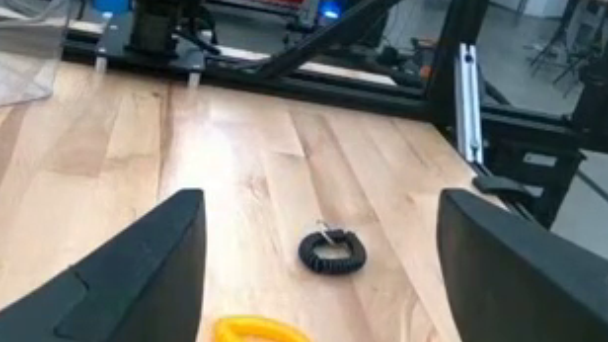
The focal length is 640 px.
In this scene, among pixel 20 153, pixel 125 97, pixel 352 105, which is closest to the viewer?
pixel 20 153

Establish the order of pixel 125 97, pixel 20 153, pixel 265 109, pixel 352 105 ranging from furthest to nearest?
1. pixel 352 105
2. pixel 265 109
3. pixel 125 97
4. pixel 20 153

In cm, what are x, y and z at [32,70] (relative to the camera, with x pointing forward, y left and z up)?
(59.0, 26.0, 9.6)

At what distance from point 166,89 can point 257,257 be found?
0.324 metres

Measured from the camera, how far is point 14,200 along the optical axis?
44.0 cm

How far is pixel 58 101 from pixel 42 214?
21.1cm

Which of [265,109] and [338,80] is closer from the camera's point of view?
[265,109]

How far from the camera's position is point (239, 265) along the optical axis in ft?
1.444

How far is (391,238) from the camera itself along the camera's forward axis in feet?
1.736

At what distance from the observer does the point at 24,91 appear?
23.30 inches

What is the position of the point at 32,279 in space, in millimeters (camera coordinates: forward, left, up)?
(372, 159, -63)

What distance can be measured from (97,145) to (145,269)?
499 mm

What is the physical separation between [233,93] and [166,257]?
68.2cm

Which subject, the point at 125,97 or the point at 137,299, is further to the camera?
the point at 125,97

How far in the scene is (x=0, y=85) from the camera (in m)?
0.568

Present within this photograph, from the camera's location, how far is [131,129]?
59.5cm

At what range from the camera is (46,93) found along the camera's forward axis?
616 mm

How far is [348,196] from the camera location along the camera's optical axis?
1.904ft

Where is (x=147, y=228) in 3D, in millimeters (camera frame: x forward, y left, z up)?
(89, 22, -8)

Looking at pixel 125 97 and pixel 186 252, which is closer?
pixel 186 252

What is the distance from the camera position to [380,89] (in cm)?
84.7

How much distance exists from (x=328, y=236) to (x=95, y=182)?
0.184 m

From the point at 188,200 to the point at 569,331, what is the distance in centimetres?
5.6
